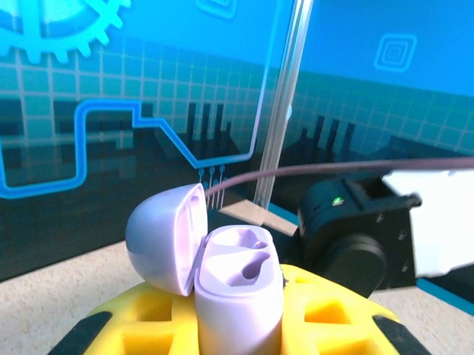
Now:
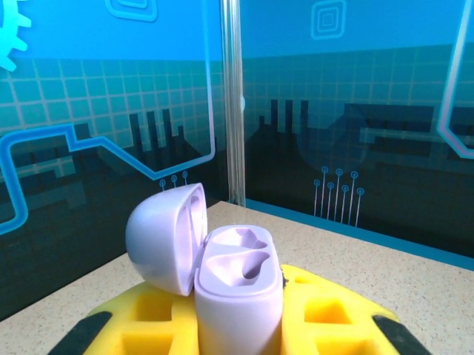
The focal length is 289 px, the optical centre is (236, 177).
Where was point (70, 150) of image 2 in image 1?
[133, 126]
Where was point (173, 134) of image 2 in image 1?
[221, 129]
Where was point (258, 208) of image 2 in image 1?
[279, 213]
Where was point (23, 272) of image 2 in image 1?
[69, 228]
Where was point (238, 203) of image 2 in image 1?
[261, 205]
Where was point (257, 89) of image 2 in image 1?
[307, 103]
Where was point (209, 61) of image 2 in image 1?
[269, 66]
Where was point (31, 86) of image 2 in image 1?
[116, 61]
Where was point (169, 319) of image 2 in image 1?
on the gripper
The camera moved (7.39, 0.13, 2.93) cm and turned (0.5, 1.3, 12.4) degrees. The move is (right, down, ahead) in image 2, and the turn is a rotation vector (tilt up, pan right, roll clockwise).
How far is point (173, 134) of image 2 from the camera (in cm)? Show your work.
Match in image 1: (221, 129)
Lens distortion: small
With the camera's turn undone = (221, 129) rotated by (-0.5, -1.3, -12.4) degrees = (205, 137)
Disparity in x = 205 − 173 = 32 px
Pixels from centre = 205 − 236 = -31 px
Depth = (focal length × move right − pixels from centre × move ahead) ÷ disparity = (289 × 7.39 − (-31) × 2.93) ÷ 32 = (2135.71 − (-90.83)) ÷ 32 = 2226.54 ÷ 32 = 69.6 cm
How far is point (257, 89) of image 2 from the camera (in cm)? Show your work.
Match in image 1: (307, 103)
Lens distortion: small
With the camera's turn undone = (307, 103) rotated by (-0.5, -1.3, -12.4) degrees = (283, 93)
Disparity in x = 283 − 257 = 26 px
Pixels from centre = 283 − 236 = 47 px
Depth = (focal length × move right − pixels from centre × move ahead) ÷ disparity = (289 × 7.39 − 47 × 2.93) ÷ 26 = (2135.71 − 137.71) ÷ 26 = 1998 ÷ 26 = 76.8 cm
